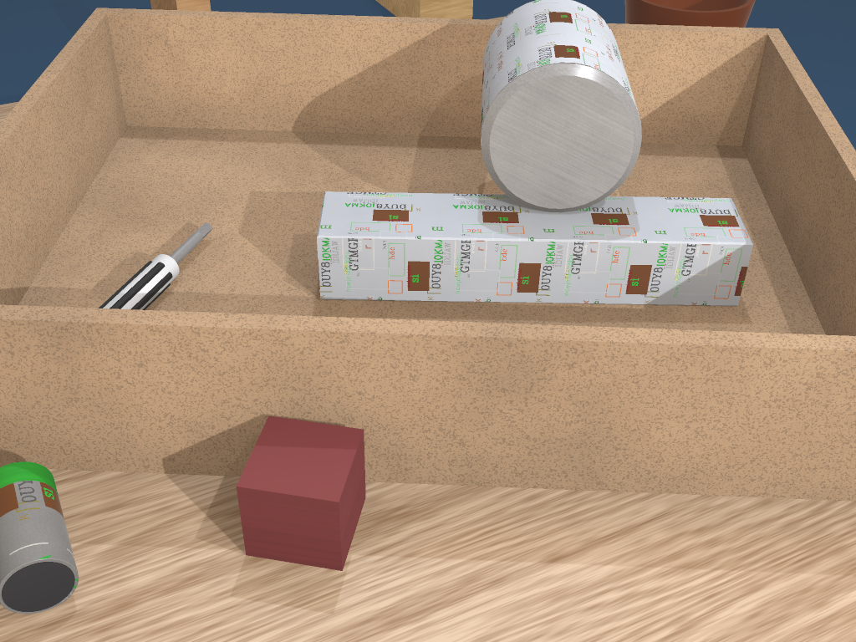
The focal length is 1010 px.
<question>Can you estimate how far the can at (557, 108) is from the cube at (303, 492)? Use a full sentence.</question>
<answer>The estimated distance from the can at (557, 108) to the cube at (303, 492) is 21.4 cm.</answer>
<question>Which is nearer in depth, the cube at (303, 492) or the box at (531, 250)? Use a full sentence.</question>
<answer>Between the cube at (303, 492) and the box at (531, 250), the one that comes first in depth is the cube.</answer>
<question>How far away from the viewer does the can at (557, 108) sit? Use a full sentence.</question>
<answer>From the viewpoint of this photo, the can at (557, 108) is 45.3 cm away.</answer>
<question>Determine whether the point at (802, 328) or the point at (17, 340) is closer to the camera. Use a full sentence.</question>
<answer>The point at (802, 328) and the point at (17, 340) differ in depth, and the closer of them is the point at (17, 340).</answer>
<question>Is the battery at (33, 541) at less than 80 cm from the camera?</question>
<answer>Yep</answer>
<question>Give an estimate of the distance between the box at (531, 250) and the battery at (33, 541). Use a full sentence.</question>
<answer>As the crow flies, the box at (531, 250) to the battery at (33, 541) is 24.8 cm.</answer>
<question>How far does the camera sit from the point at (593, 583)? Use a full sentence.</question>
<answer>Along the camera's viewing axis, the point at (593, 583) is 36.1 cm out.</answer>
<question>Which one's nearer, the point at (205, 0) or the point at (374, 452)? Use a full sentence.</question>
<answer>When the point at (205, 0) and the point at (374, 452) are compared by distance to the camera, the closer is the point at (374, 452).</answer>
